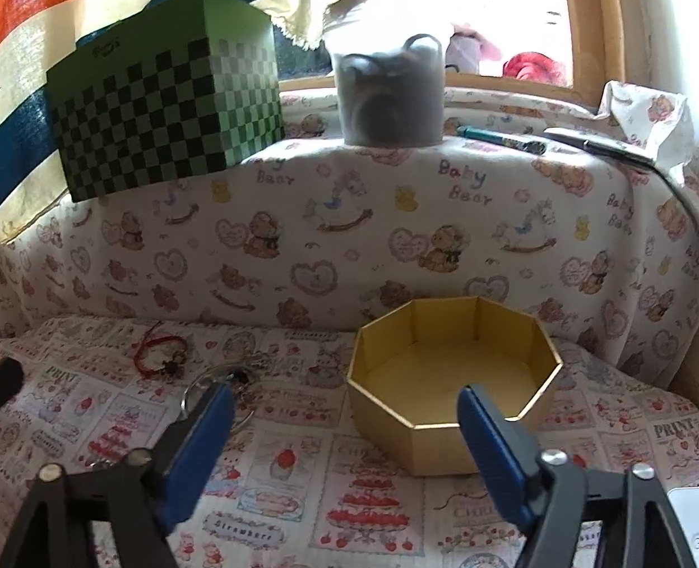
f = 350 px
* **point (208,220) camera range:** 25cm
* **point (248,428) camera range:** 20cm
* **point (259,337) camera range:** 28cm
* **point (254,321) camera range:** 30cm
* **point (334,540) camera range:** 13cm
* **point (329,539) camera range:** 13cm
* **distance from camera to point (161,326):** 30cm
